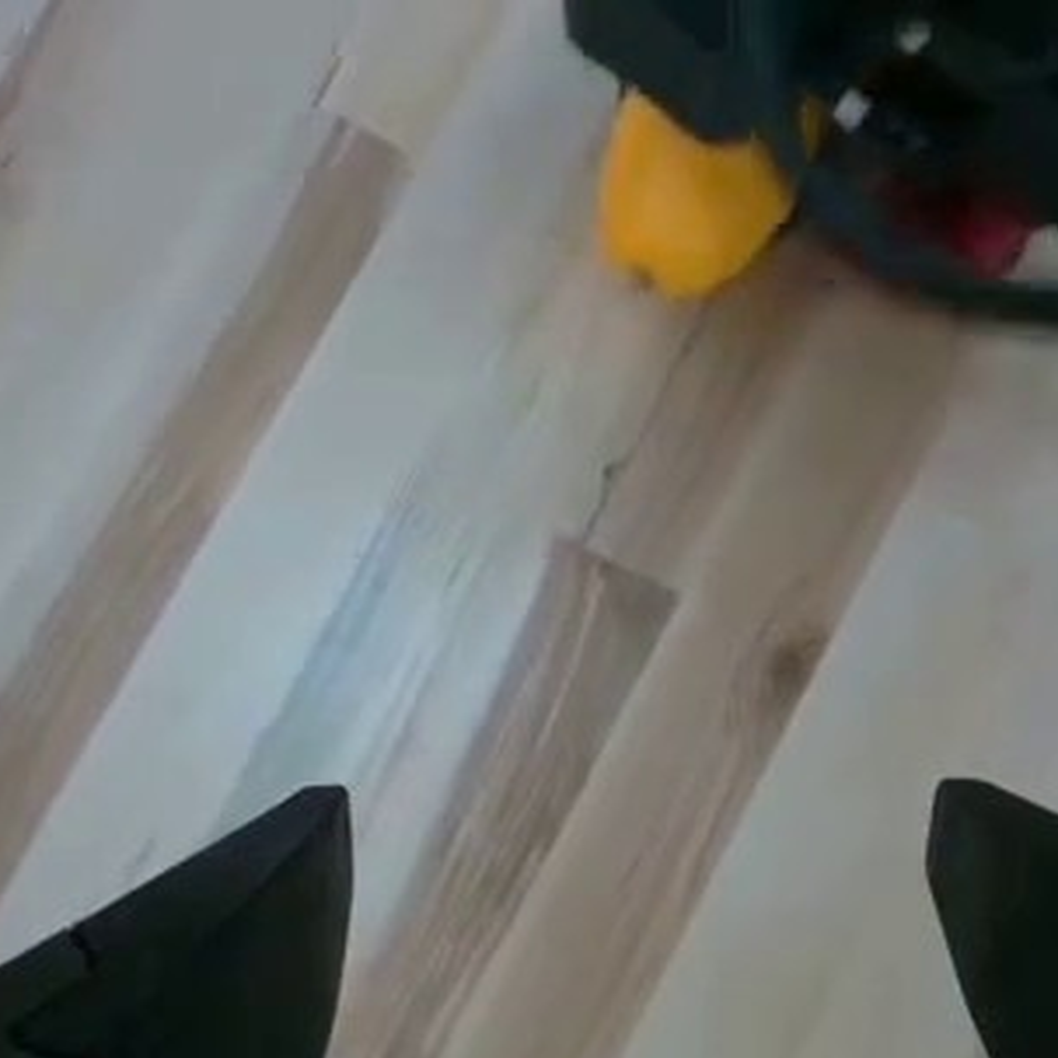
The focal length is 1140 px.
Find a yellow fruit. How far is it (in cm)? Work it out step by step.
Pixel: (693, 197)
Opposite edges: (607, 173), (767, 241)
Size in pixels = √((767 − 607)² + (241 − 173)²) = 174 px
True size ≈ 4.7 cm
Distance = focal length × true size / size in pixels = 1140 × 4.7 / 174 = 30.8 cm
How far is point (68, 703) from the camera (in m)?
0.33
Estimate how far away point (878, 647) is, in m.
0.33
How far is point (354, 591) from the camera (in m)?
0.33
